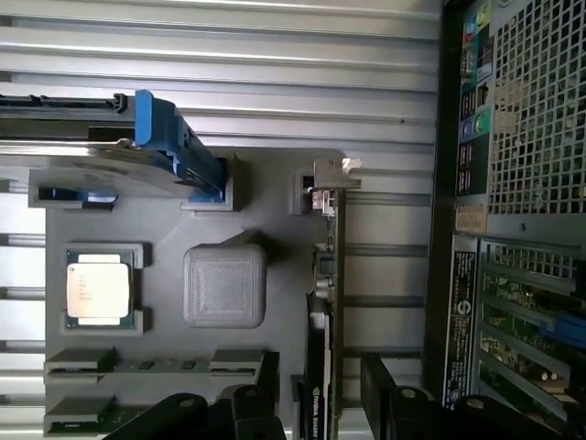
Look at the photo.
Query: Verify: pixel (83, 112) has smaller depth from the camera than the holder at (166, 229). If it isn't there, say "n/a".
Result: Yes.
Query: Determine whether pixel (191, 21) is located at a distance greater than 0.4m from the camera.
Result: No.
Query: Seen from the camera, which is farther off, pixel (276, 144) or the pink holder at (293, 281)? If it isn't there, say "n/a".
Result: n/a
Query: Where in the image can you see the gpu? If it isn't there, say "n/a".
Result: (327, 303)
